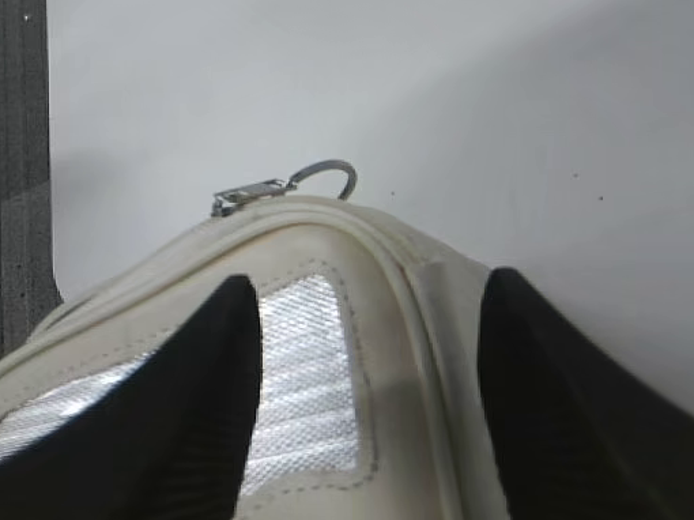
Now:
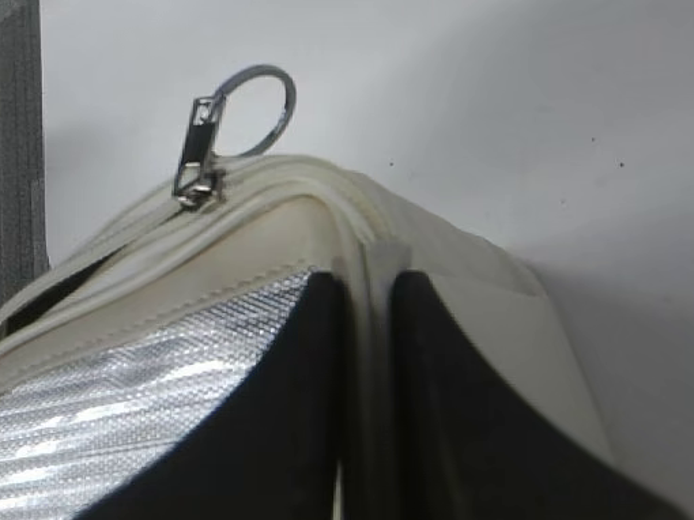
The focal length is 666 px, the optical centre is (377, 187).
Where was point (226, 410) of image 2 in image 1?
on the gripper
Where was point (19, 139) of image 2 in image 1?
out of view
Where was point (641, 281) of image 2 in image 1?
[621, 301]
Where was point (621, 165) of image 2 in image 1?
[602, 198]
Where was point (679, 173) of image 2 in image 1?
[653, 206]
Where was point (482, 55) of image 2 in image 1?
[476, 96]
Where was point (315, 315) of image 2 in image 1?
on the gripper
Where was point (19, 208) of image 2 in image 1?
out of view
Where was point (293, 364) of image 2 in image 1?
on the gripper
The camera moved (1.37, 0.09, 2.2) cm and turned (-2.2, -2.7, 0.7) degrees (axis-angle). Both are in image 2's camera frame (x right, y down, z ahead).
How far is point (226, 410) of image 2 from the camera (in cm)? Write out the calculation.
Match in image 1: it moves with the camera, so can't triangulate
Depth by eye ~ 7.7 cm
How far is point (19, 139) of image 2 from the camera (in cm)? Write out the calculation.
Match in image 1: out of view, so can't triangulate
Depth by eye ~ 178.9 cm
